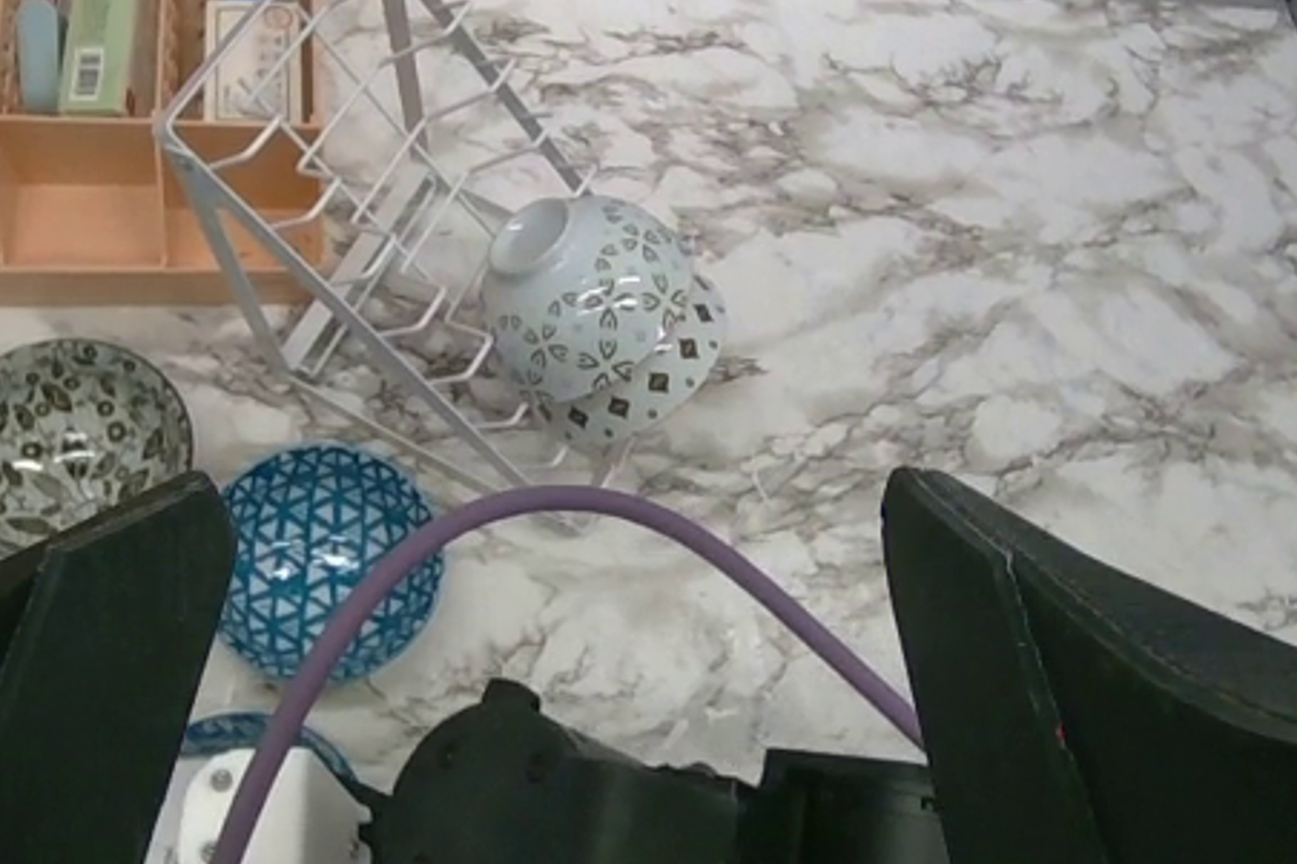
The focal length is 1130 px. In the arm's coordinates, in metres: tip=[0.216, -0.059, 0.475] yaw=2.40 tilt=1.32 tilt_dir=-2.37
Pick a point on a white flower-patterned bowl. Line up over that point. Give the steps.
White flower-patterned bowl: at (583, 291)
Where the gripper would land: (365, 779)
Error right in the picture: about 0.074 m
Error up in the picture: about 0.201 m
Picture right, in the arm's axes = (cos(yaw), sin(yaw)) = (cos(2.40), sin(2.40)) = (-0.737, 0.675)
Picture up, in the arm's axes = (-sin(yaw), cos(yaw)) = (-0.675, -0.737)
Move = error right * picture right + error up * picture up = 0.074 * (-0.737, 0.675) + 0.201 * (-0.675, -0.737) = (-0.190, -0.098) m
Target = tip + move = (0.216, -0.059) + (-0.190, -0.098) = (0.026, -0.157) m
Length of the move = sqrt((-0.190)^2 + (-0.098)^2) = 0.214 m
Already lined up (within 0.02 m)? 0.214 >= 0.02, so no
